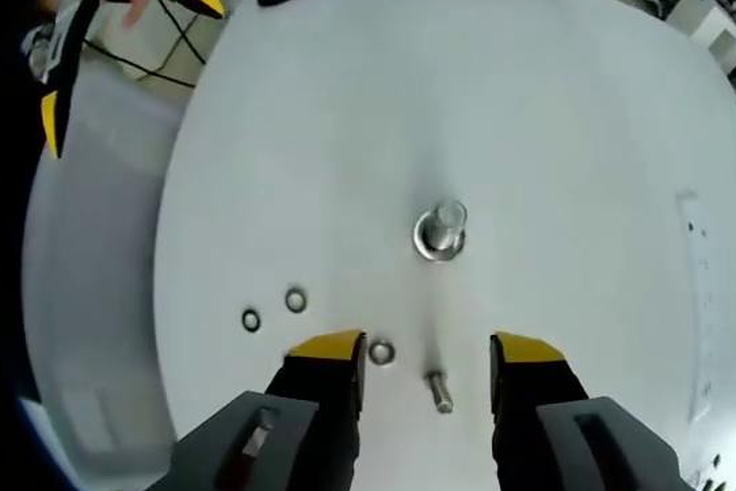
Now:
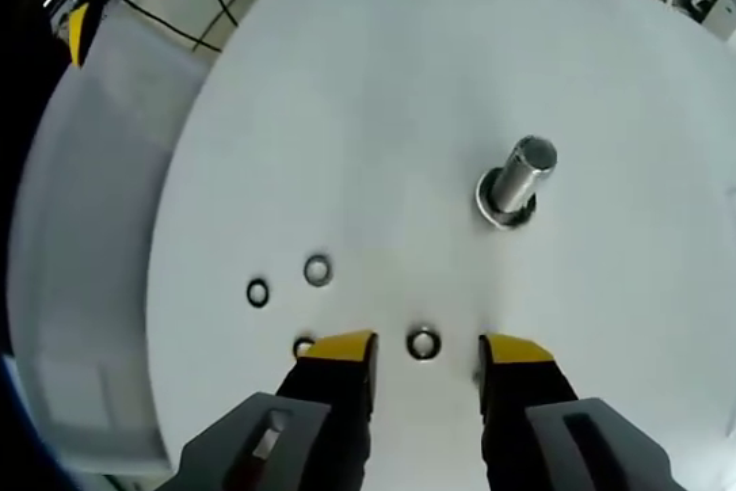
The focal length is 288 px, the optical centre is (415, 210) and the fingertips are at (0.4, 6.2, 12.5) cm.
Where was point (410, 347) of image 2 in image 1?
[371, 355]
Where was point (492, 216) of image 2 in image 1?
[429, 253]
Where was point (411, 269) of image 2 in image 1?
[368, 296]
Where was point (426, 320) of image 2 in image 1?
[384, 336]
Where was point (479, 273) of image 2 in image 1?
[422, 298]
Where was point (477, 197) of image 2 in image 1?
[415, 238]
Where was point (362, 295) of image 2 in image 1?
[334, 317]
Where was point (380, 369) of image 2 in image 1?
[366, 370]
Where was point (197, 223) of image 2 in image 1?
[189, 263]
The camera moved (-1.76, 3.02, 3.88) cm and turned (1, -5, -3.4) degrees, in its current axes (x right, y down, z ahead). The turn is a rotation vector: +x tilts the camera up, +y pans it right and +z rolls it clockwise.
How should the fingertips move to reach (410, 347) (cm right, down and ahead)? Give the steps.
In image 1: (371, 355)
Lens distortion: too large to triangulate
Depth by eye ≈ 14.5 cm
Right of the camera ≈ -0.3 cm
Down from the camera ≈ 7.5 cm
From the fingertips = (right, down, depth) − fingertips = (-0.3, 7.5, 14.5) − (0.4, 6.2, 12.5) = (-0.7, 1.3, 2.0) cm
Between the fingers? no
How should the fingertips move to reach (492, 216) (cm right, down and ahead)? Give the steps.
In image 1: (429, 253)
Lens distortion: small
Without the rotation = (429, 253) rotated by (-1, 5, 3.4) degrees = (452, 260)
Disparity in y = 260 − 216 = 44 px
Pixels from centre = 260 − 210 = 50 px
Depth = (focal length × move down − pixels from centre × move ahead) ÷ disparity = (288 × 3.02 − 50 × 3.88) ÷ 44 = (869.76 − 194) ÷ 44 = 675.76 ÷ 44 = 15.4 cm
Right of the camera = (x − centre x) × depth ÷ focal length = (492 − 415) × 15.4 ÷ 288 = 4.1 cm
Down from the camera = (y − centre y) × depth ÷ focal length = (216 − 210) × 15.4 ÷ 288 = 0.3 cm
From the fingertips = (right, down, depth) − fingertips = (4.1, 0.3, 15.4) − (0.4, 6.2, 12.5) = (3.7, -5.9, 2.9) cm
Between the fingers? no
